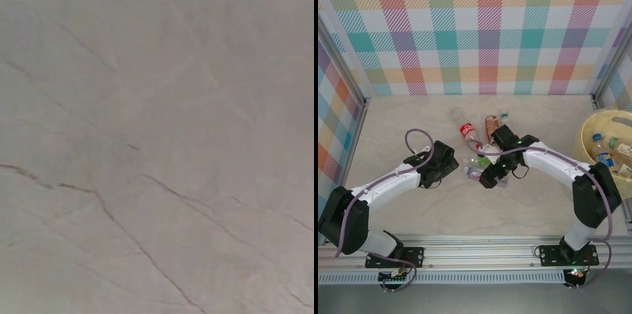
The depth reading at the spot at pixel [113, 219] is 0.165 m.
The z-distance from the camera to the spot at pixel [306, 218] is 0.172 m.
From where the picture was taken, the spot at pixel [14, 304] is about 0.161 m away.
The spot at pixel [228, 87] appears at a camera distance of 0.170 m.
